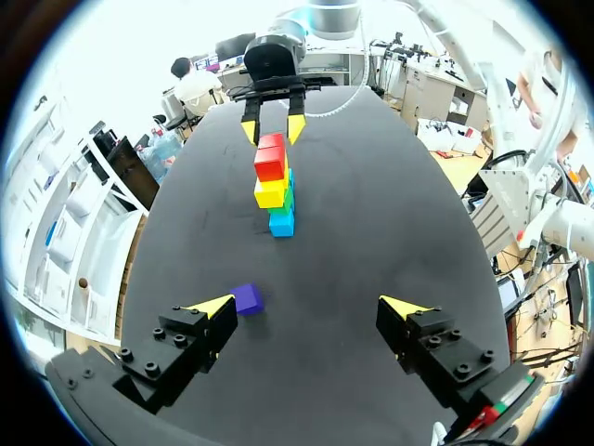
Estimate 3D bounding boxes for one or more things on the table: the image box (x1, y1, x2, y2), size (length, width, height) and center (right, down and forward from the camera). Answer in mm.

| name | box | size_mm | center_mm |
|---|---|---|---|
| blue cube | [269, 209, 294, 237] | [32, 30, 32] | [-20, 1, 285] |

